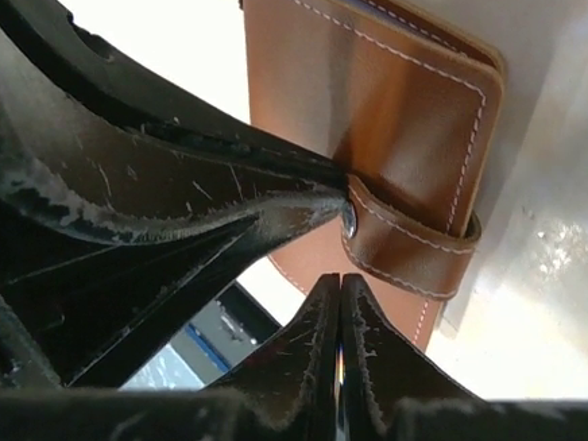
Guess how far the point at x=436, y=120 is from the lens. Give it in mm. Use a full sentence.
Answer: In camera coordinates, the point at x=436, y=120 has a depth of 119 mm.
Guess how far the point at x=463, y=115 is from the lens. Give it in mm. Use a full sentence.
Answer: In camera coordinates, the point at x=463, y=115 has a depth of 114 mm.
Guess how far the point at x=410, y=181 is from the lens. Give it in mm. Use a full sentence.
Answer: In camera coordinates, the point at x=410, y=181 has a depth of 133 mm.
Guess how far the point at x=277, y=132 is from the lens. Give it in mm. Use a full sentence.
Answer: In camera coordinates, the point at x=277, y=132 has a depth of 165 mm.
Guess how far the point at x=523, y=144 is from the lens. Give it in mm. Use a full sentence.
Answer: In camera coordinates, the point at x=523, y=144 has a depth of 120 mm.
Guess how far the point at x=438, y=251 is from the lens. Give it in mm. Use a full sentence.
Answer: In camera coordinates, the point at x=438, y=251 has a depth of 134 mm.
